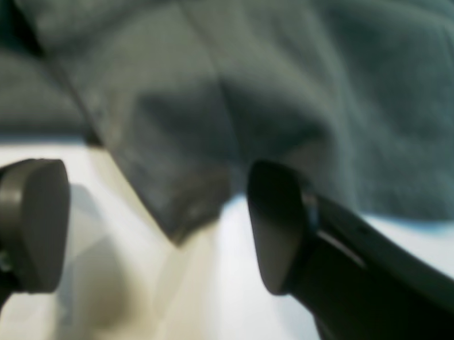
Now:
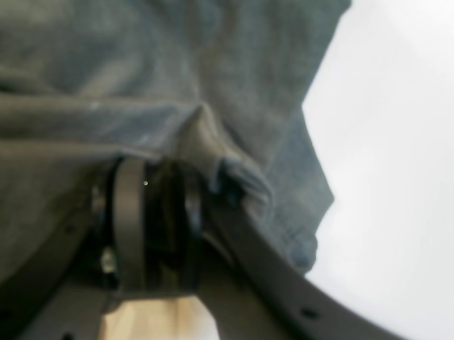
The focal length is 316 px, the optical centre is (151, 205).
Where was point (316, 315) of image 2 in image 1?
on the gripper
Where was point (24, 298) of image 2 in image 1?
on the gripper
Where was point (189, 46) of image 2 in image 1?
out of view
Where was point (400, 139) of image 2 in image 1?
out of view
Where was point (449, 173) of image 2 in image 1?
out of view
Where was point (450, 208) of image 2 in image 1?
out of view
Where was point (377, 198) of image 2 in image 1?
out of view
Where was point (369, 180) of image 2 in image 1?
out of view
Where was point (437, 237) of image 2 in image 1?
out of view
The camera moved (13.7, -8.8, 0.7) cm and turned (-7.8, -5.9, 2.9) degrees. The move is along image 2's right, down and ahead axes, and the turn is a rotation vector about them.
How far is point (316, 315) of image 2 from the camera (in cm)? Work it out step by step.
Same point in image 1: it moves with the camera, so can't triangulate
Estimated depth ≈ 5.7 cm
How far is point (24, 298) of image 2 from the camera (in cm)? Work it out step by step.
Same point in image 1: it moves with the camera, so can't triangulate
Estimated depth ≈ 6.1 cm
